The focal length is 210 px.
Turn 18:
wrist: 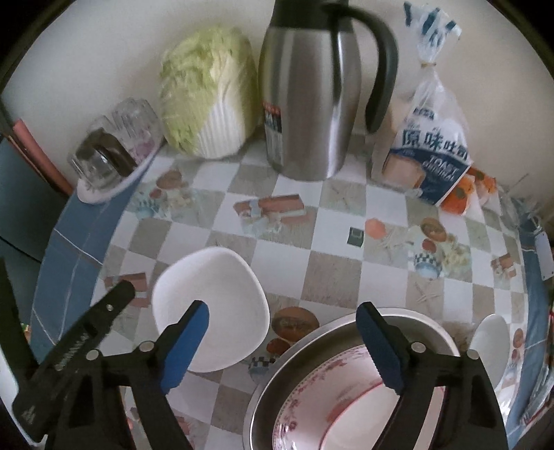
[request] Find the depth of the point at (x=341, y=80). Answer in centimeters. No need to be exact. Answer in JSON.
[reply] {"result_cm": 17}
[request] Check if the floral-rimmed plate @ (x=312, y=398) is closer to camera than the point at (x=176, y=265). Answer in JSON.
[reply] {"result": true}
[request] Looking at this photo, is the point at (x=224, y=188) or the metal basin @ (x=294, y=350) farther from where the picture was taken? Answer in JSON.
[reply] {"result": "point at (x=224, y=188)"}
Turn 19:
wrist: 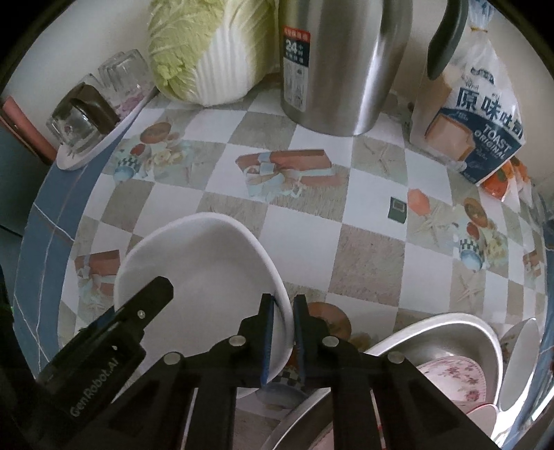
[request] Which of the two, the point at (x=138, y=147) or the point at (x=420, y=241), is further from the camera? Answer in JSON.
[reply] {"result": "point at (x=138, y=147)"}
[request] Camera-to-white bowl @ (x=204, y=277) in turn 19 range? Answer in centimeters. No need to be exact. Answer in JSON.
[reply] {"result_cm": 17}
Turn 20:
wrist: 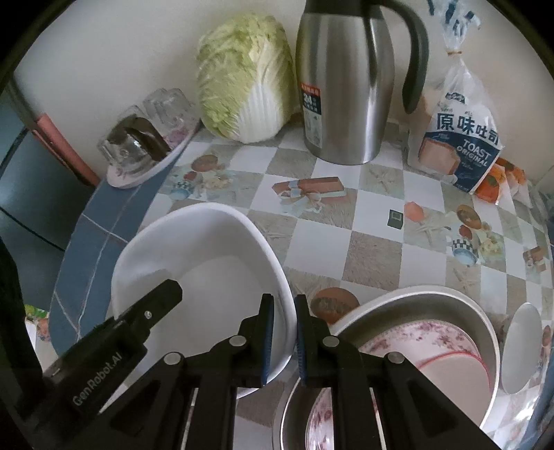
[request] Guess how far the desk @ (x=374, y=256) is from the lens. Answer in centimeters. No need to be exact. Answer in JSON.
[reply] {"result_cm": 23}
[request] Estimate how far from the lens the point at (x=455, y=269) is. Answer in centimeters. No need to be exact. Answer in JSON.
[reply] {"result_cm": 20}
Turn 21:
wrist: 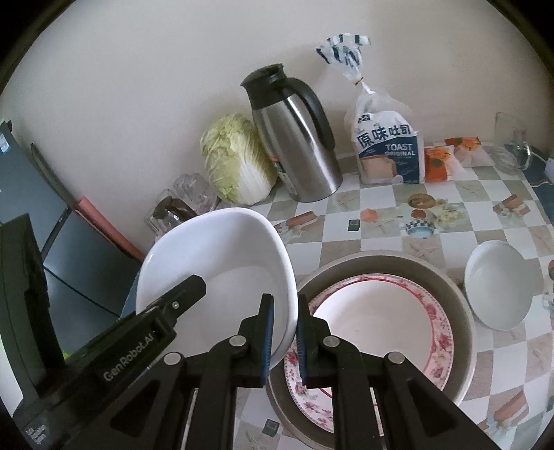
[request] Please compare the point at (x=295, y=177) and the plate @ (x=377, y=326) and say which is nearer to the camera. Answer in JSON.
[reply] {"result": "plate @ (x=377, y=326)"}
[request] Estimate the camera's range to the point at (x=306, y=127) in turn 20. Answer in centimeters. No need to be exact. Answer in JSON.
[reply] {"result_cm": 27}
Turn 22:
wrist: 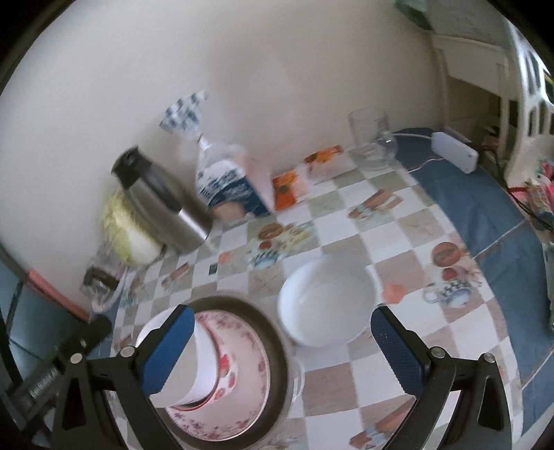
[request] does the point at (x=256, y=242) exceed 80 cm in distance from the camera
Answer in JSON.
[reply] {"result": false}
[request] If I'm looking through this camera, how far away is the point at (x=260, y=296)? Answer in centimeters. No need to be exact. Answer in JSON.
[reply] {"result_cm": 33}
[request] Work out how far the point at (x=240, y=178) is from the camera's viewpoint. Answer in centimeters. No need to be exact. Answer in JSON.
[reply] {"result_cm": 36}
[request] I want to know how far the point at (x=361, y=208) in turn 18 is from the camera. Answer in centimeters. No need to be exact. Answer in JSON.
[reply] {"result_cm": 28}
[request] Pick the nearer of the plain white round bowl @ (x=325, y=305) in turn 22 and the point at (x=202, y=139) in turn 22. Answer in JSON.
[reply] {"result": "plain white round bowl @ (x=325, y=305) in turn 22"}
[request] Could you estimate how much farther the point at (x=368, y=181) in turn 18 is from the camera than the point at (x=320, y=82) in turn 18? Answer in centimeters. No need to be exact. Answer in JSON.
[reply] {"result_cm": 13}
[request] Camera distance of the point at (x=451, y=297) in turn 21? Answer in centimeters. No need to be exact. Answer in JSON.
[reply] {"result_cm": 17}
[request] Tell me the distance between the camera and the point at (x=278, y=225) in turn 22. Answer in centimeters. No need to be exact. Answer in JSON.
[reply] {"result_cm": 41}
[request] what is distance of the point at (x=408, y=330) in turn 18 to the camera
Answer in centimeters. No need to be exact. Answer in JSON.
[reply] {"result_cm": 17}
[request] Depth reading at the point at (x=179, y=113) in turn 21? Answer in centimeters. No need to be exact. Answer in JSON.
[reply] {"result_cm": 48}
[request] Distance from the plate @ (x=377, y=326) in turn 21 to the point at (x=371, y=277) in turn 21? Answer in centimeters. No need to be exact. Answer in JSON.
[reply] {"result_cm": 6}
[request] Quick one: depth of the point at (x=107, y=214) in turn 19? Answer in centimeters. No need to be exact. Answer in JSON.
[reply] {"result_cm": 19}
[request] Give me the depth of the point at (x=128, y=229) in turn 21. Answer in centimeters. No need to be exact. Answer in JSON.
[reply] {"result_cm": 114}
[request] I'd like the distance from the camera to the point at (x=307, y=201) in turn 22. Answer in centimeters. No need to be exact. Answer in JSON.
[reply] {"result_cm": 42}
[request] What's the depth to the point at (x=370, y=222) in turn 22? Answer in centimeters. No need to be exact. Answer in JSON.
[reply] {"result_cm": 33}
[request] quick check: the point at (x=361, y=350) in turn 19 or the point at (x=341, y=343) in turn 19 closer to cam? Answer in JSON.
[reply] {"result": "point at (x=341, y=343) in turn 19"}
